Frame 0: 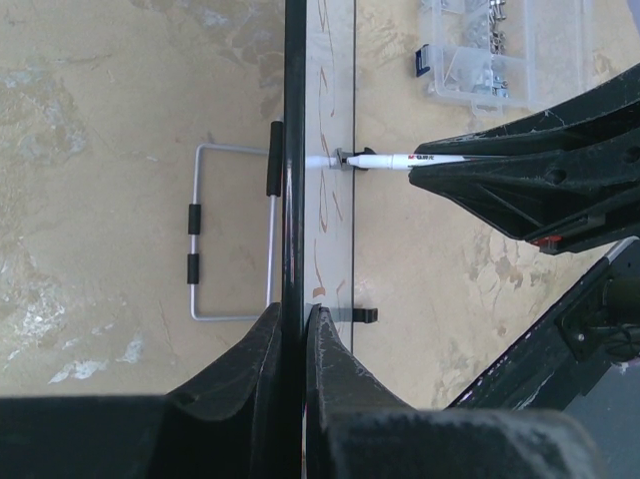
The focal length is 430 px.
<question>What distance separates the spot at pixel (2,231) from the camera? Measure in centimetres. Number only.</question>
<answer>32.1</answer>
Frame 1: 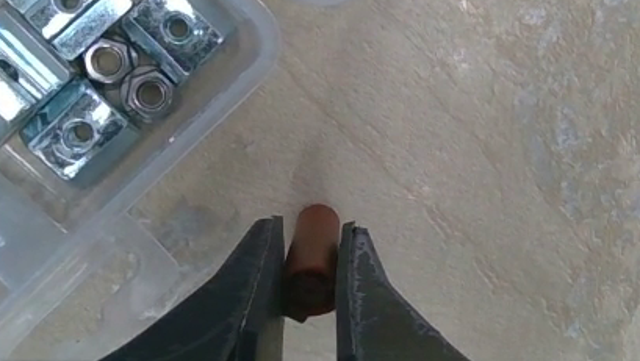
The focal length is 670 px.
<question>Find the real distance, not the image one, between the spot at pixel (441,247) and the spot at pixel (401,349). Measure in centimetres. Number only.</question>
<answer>9.9</answer>
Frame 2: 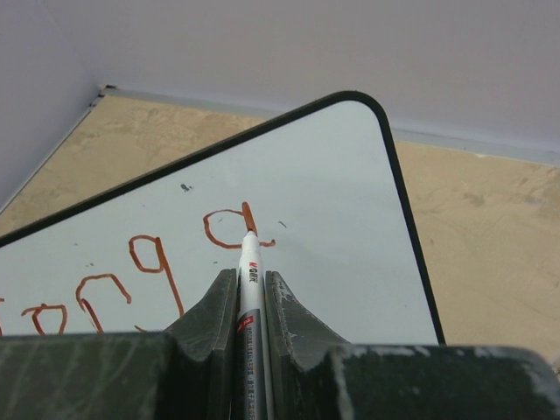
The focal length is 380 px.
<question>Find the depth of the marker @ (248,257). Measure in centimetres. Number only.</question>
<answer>14.4</answer>
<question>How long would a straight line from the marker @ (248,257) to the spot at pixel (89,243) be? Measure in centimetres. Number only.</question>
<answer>12.4</answer>
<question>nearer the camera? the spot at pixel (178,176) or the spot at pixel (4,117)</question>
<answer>spot at pixel (178,176)</answer>
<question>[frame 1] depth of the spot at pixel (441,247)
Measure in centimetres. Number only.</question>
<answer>17.9</answer>
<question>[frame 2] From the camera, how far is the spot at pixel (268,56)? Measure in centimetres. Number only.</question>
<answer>55.7</answer>
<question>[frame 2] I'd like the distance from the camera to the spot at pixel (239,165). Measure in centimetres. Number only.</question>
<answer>21.4</answer>
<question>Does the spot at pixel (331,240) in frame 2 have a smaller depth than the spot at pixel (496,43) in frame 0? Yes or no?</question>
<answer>yes</answer>
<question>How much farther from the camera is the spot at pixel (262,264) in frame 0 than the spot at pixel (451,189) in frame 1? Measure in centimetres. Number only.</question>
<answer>22.1</answer>
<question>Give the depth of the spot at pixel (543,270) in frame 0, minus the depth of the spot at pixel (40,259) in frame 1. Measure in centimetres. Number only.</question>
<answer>39.9</answer>
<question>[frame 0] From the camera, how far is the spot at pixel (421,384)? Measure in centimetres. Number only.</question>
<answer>46.6</answer>
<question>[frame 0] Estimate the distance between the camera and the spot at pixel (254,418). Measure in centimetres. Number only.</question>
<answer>6.3</answer>
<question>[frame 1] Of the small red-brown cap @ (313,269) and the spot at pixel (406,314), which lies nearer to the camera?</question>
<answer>spot at pixel (406,314)</answer>
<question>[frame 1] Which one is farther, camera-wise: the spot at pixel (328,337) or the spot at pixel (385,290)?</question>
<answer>spot at pixel (328,337)</answer>
